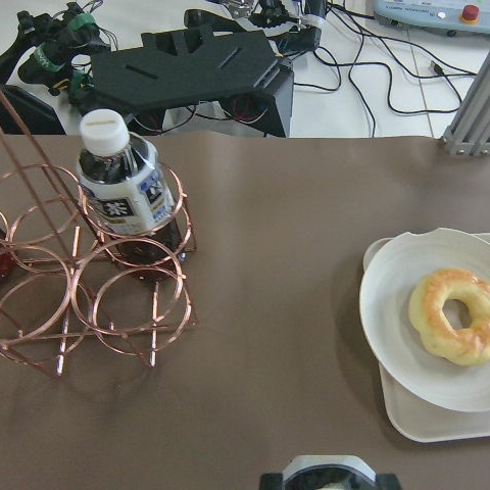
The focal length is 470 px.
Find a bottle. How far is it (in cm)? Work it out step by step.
Pixel: (117, 168)
Edges: (89, 200), (162, 175)
Size in pixels = sqrt((162 - 89)^2 + (200 - 175)^2) = 77 px
Physical size: about 5.9 cm
Depth = focal length * physical size / size in pixels = 470 * 5.9 / 77 = 36.0 cm
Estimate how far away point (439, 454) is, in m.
0.446
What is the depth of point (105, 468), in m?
0.420
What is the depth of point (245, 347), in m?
0.481
